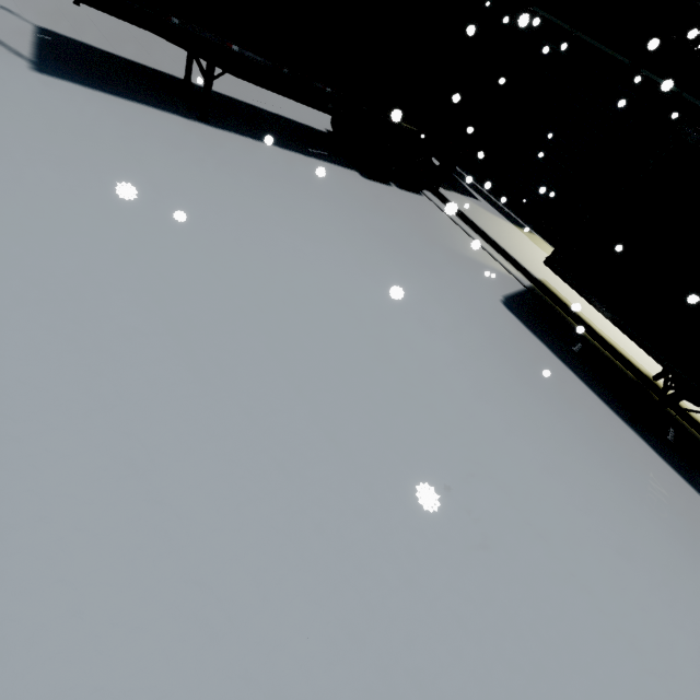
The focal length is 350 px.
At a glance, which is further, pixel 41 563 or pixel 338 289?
pixel 338 289

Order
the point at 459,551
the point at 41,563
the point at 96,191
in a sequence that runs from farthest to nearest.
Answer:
the point at 96,191 > the point at 459,551 > the point at 41,563

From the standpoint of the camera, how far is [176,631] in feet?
7.38

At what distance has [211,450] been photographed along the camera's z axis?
121 inches

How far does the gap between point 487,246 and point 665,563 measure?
7.89 m

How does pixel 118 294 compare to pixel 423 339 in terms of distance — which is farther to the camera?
pixel 423 339

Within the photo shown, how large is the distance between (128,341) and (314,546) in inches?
100

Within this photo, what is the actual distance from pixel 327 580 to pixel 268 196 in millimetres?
6023

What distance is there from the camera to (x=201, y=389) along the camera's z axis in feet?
11.1

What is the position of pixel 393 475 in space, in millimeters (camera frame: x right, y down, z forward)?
(461, 1336, 3732)

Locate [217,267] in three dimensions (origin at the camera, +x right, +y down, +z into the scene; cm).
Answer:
(-174, -108, 458)

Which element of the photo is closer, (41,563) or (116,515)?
(41,563)

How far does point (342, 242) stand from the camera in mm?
6527

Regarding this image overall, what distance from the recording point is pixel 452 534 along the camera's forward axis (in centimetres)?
359

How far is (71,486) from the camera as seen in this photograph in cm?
247

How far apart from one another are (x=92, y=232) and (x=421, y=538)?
490 centimetres

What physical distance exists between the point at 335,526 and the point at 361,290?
12.1 ft

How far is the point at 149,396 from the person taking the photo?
3125 millimetres

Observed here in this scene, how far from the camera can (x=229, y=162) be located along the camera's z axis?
258 inches

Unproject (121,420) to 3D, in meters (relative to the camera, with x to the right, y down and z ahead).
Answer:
(-1.89, 0.58, 2.90)

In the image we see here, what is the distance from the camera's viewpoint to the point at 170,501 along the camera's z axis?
8.79ft

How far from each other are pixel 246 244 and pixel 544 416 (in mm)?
5476

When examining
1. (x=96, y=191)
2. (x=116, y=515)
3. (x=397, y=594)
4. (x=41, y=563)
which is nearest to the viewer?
(x=41, y=563)
